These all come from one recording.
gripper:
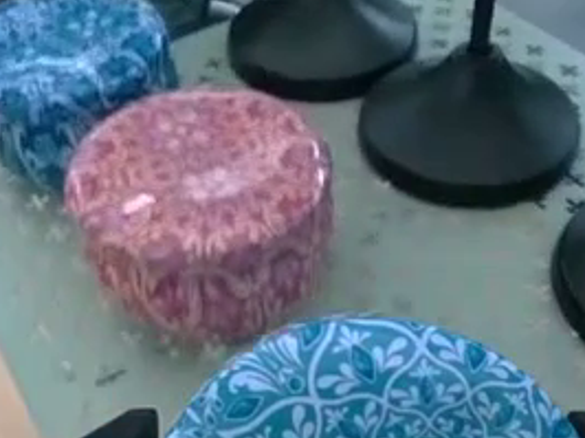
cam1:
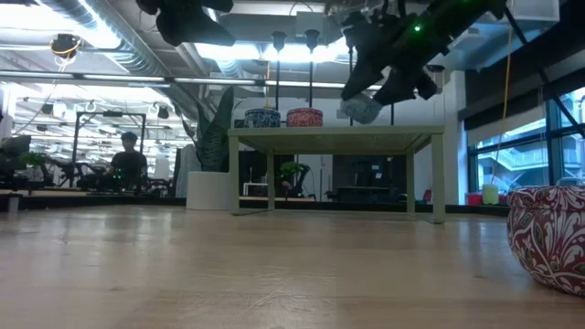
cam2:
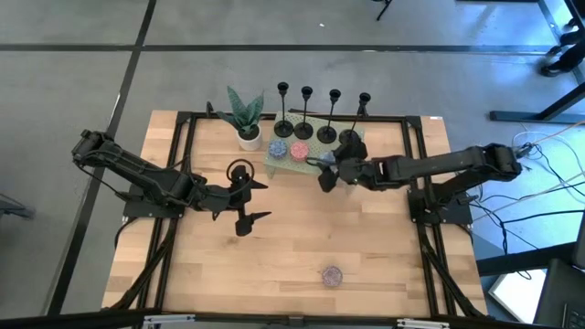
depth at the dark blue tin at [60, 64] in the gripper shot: 19.1 centimeters
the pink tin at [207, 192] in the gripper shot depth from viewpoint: 15.4 centimeters
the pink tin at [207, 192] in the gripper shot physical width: 5.8 centimeters
